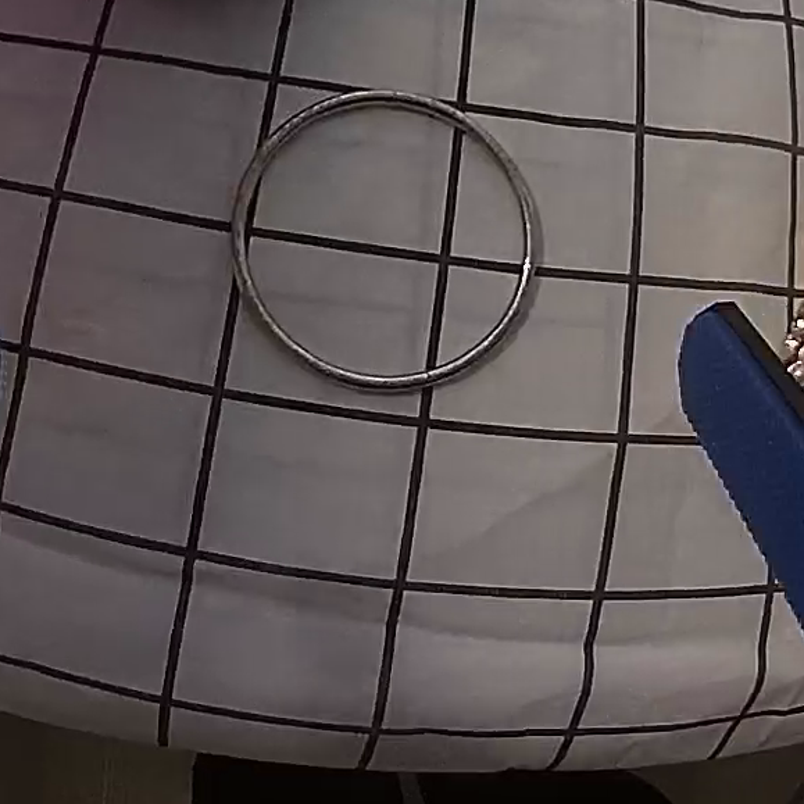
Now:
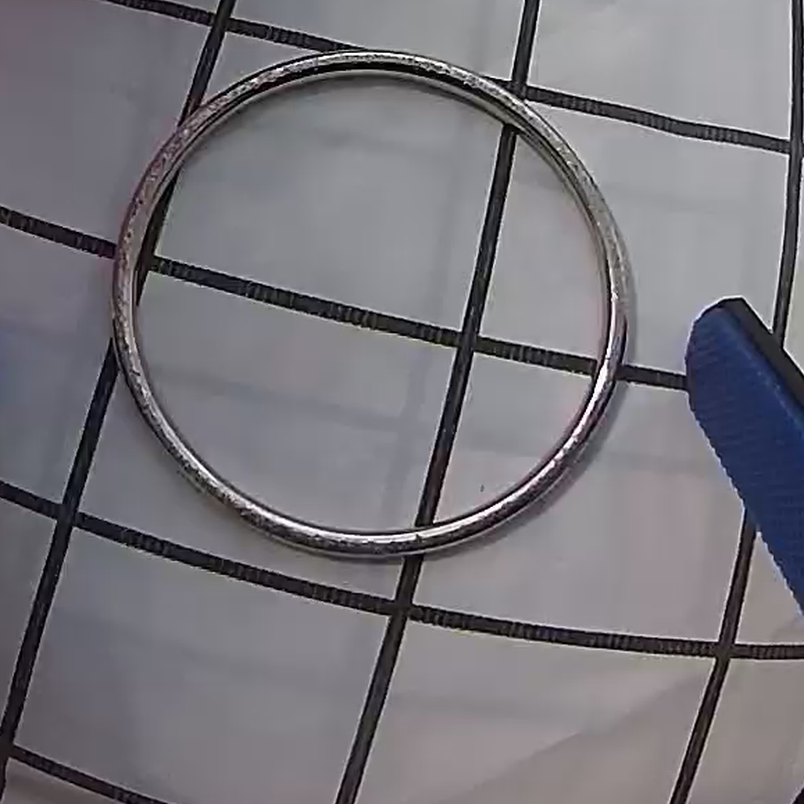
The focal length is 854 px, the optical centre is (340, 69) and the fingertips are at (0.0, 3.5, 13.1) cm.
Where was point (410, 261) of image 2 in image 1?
[405, 214]
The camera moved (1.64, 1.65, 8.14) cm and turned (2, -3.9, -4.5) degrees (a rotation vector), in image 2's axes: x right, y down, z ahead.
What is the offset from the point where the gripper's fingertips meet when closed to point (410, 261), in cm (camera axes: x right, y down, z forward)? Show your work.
Same point in image 1: (405, 214)
Lens distortion: small
Without the rotation = (405, 214) rotated by (-2, 3.9, 4.5) degrees = (451, 253)
Shift in x = 451 - 410 = 41 px
Pixels from centre = 451 - 340 = 111 px
Depth = (focal length · move right - pixels from centre · move ahead) / shift = (854 · 1.64 - 111 · 8.14) / 41 = (1400.56 - 903.54) / 41 = 497.02 / 41 = 12.1 cm
Right of the camera = (x - centre x) · depth / focal length = (410 - 340) · 12.1 / 854 = 1.0 cm
Down from the camera = (y - centre y) · depth / focal length = (261 - 69) · 12.1 / 854 = 2.7 cm
From the fingertips = (right, down, depth) - fingertips = (1.0, 2.7, 12.1) - (0.0, 3.5, 13.1) = (1.0, -0.8, -1.0) cm
Between the fingers? yes
